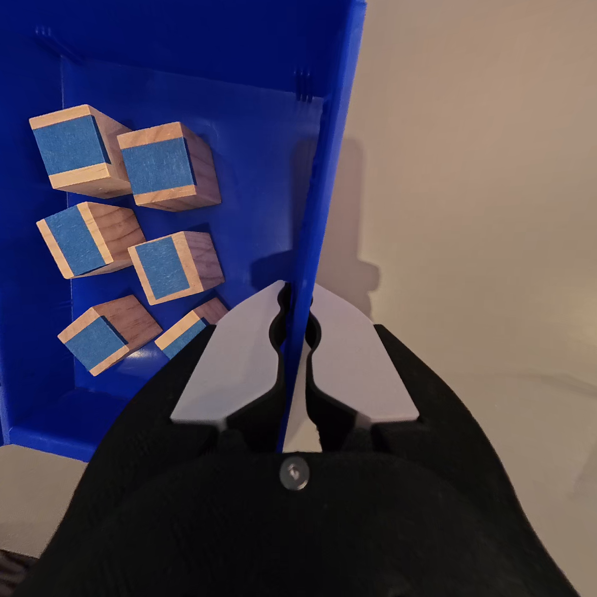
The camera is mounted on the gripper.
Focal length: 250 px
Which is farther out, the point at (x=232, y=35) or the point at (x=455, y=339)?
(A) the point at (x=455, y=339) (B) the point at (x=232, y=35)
A
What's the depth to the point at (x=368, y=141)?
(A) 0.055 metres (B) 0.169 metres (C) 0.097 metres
B
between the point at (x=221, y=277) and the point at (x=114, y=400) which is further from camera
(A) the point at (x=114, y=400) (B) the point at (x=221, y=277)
A
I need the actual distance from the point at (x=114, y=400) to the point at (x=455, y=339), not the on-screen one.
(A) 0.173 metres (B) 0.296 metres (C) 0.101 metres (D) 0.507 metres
B
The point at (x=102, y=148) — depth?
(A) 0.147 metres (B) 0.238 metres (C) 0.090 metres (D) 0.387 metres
A
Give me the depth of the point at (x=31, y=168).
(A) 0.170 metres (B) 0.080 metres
A
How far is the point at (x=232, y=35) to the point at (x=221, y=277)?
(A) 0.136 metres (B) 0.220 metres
A
